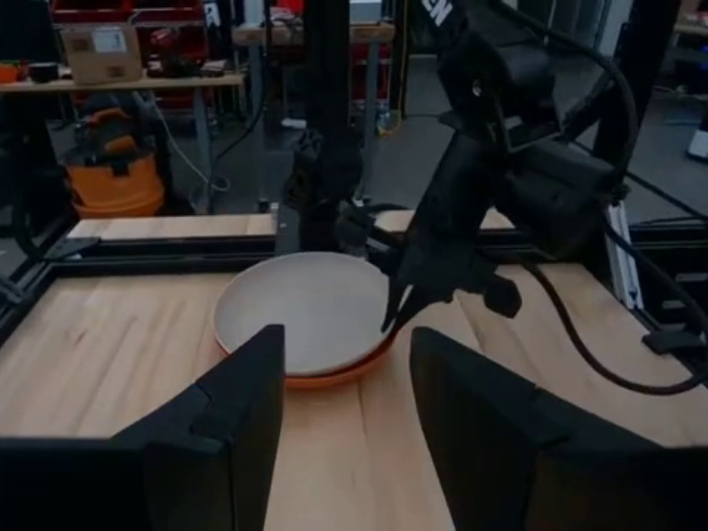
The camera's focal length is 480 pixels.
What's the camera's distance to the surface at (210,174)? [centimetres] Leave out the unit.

292.0

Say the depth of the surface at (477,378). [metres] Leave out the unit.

0.079

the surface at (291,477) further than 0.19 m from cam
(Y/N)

Y

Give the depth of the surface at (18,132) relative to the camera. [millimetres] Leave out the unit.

2501

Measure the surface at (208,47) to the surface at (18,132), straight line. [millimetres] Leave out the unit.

1166

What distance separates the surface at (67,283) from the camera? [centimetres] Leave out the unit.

60.6

